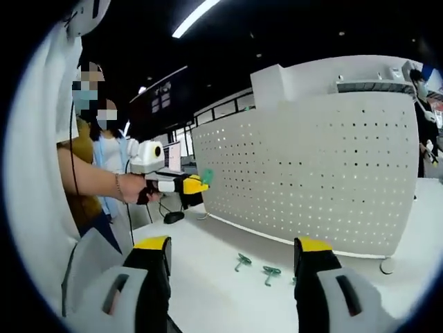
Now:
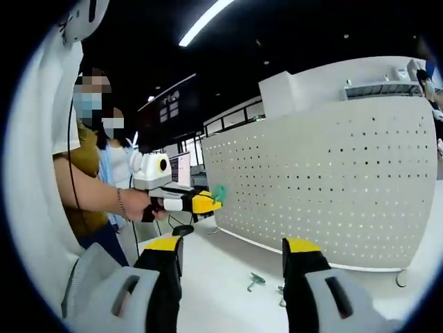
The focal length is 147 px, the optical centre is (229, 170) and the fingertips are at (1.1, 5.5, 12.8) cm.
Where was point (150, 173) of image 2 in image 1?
[146, 158]
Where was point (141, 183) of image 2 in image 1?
[138, 168]
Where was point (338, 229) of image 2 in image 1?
[328, 214]
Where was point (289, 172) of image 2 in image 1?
[279, 159]
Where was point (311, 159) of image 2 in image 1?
[300, 148]
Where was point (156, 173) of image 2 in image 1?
[152, 158]
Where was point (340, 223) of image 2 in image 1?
[331, 209]
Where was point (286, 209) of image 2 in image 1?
[277, 194]
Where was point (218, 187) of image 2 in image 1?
[206, 171]
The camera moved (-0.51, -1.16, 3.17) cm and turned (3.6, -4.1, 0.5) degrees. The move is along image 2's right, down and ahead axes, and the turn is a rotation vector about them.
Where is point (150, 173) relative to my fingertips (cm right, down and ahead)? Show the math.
In image 1: (146, 158)
Lens distortion: too large to triangulate
Depth by eye: about 23.5 cm
Right of the camera: about -14.2 cm
Down from the camera: about 0.5 cm
From the fingertips = (right, down, depth) - fingertips = (-14.2, 0.5, 23.5) - (1.1, 5.5, 12.8) = (-15.3, -5.0, 10.7) cm
Would closing now pinch that exact spot? no
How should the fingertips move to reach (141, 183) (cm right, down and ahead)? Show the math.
In image 1: (138, 168)
Lens distortion: too large to triangulate
Depth by eye: about 23.5 cm
Right of the camera: about -16.3 cm
Down from the camera: about 2.5 cm
From the fingertips = (right, down, depth) - fingertips = (-16.3, 2.5, 23.5) - (1.1, 5.5, 12.8) = (-17.4, -3.0, 10.7) cm
Would closing now pinch that exact spot? no
